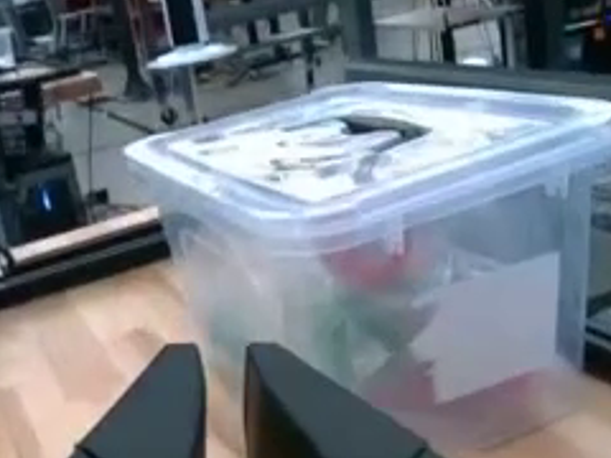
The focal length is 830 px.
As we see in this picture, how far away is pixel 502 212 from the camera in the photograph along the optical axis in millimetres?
407

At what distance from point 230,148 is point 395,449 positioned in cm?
42.5

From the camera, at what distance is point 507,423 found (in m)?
0.443

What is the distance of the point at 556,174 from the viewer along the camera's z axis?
1.344 ft

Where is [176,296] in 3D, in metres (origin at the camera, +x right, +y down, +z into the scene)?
(-0.107, 0.055, 0.673)

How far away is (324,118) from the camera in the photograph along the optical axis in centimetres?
53.6

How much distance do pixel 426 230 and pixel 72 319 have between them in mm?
372

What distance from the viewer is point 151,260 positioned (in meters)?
0.777

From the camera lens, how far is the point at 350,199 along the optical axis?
14.44 inches

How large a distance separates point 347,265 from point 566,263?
123 millimetres

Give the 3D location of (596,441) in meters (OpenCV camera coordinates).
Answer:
(0.138, 0.104, 0.431)

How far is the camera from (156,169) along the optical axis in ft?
1.539

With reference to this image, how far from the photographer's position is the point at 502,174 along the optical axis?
38.8 cm

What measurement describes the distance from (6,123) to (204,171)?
0.251 metres

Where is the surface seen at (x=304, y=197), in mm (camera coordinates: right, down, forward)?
(-2, -14, 376)

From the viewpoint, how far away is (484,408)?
1.423 feet

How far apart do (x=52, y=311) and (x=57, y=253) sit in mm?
118
